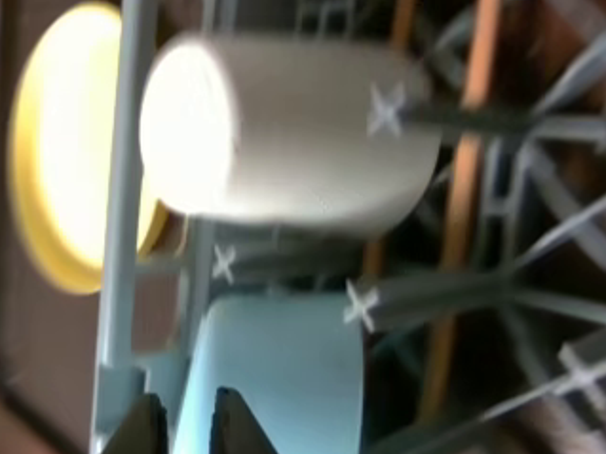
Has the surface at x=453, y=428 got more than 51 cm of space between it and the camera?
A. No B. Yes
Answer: A.
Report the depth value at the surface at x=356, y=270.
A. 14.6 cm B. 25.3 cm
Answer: B.
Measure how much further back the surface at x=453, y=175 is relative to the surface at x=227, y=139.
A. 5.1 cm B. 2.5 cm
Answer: A.
